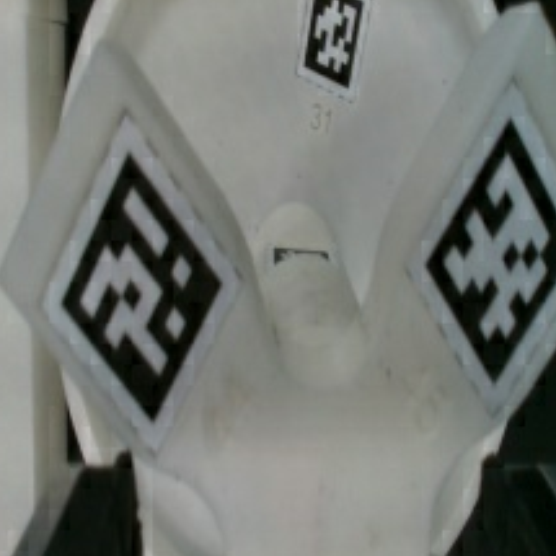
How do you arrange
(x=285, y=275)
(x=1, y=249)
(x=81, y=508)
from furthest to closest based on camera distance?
(x=1, y=249) > (x=285, y=275) > (x=81, y=508)

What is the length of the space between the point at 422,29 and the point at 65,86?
14.8 centimetres

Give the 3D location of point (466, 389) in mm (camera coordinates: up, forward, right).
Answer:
(-12, 76, 35)

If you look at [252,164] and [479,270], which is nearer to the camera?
[479,270]

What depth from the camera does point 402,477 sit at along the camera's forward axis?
3.13 inches

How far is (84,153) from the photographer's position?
2.62 inches

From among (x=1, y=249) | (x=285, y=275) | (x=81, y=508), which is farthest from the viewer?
(x=1, y=249)

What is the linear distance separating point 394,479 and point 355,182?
0.362 ft

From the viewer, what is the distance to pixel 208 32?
16.8cm

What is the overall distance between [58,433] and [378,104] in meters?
0.164

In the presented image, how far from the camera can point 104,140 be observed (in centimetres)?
6.6

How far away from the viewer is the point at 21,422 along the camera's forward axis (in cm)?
16.5

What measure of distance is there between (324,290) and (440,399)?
0.117 feet

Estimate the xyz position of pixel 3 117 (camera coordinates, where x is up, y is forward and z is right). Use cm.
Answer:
(3.2, 14.7, -9.8)

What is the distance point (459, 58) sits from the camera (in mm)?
171

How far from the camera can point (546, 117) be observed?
0.068 meters

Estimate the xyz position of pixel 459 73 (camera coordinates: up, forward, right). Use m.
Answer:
(0.048, 0.172, 0.076)

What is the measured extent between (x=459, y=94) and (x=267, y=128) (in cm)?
10.9

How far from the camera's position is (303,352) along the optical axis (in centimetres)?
8.1

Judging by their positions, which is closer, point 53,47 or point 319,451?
point 319,451

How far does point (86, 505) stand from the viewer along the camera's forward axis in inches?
2.74
